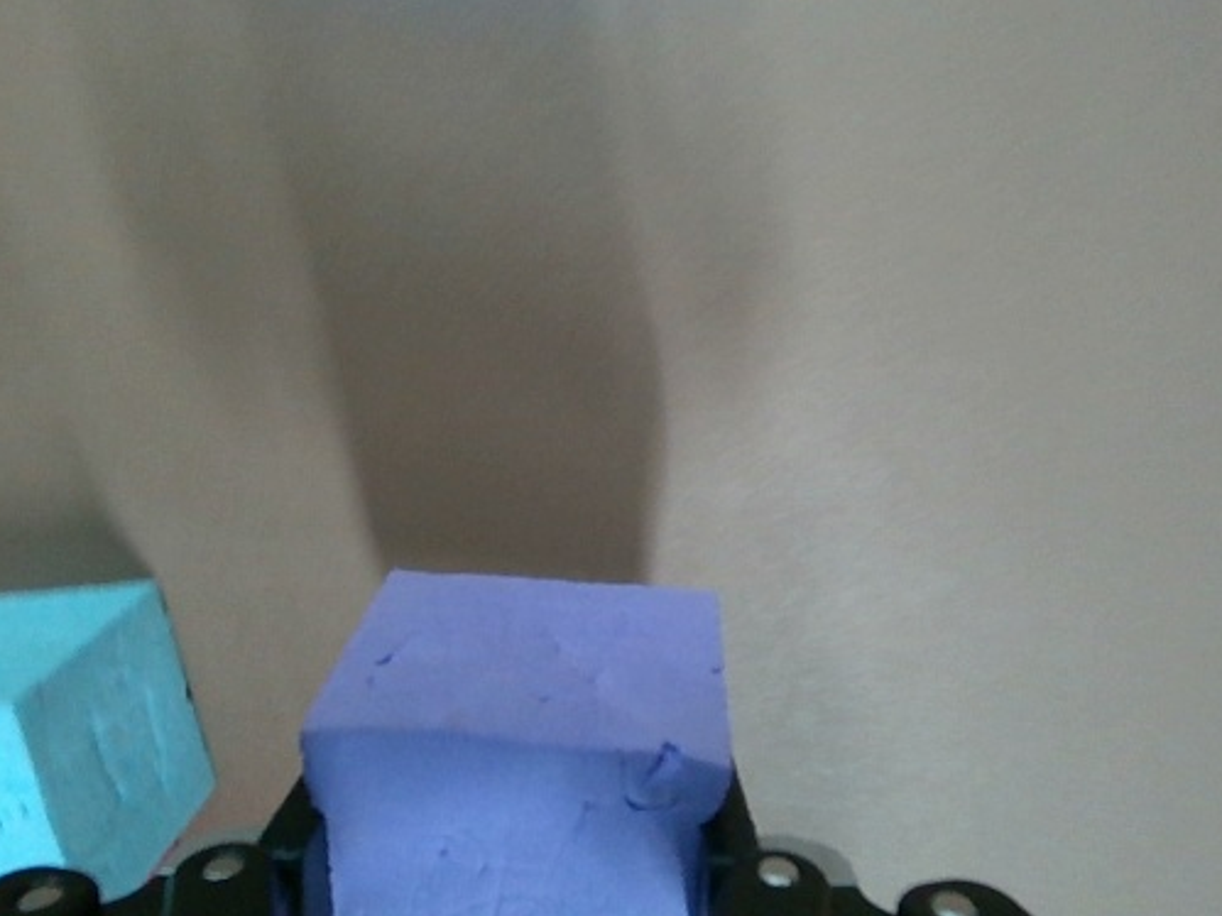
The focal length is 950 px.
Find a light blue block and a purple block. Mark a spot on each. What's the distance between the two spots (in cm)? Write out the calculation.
Light blue block: at (20, 731), depth ~ 19.1 cm
Purple block: at (515, 740), depth ~ 13.0 cm
Difference across the image ~ 10.6 cm
Depth difference = 19.1 - 13.0 = 6.1 cm
Total distance = sqrt(difference across the image**2 + depth difference**2) = sqrt(10.6**2 + 6.1**2) = 12.2 cm
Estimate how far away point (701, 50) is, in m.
0.199
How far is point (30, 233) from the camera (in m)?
0.221
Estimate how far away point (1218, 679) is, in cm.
22.9
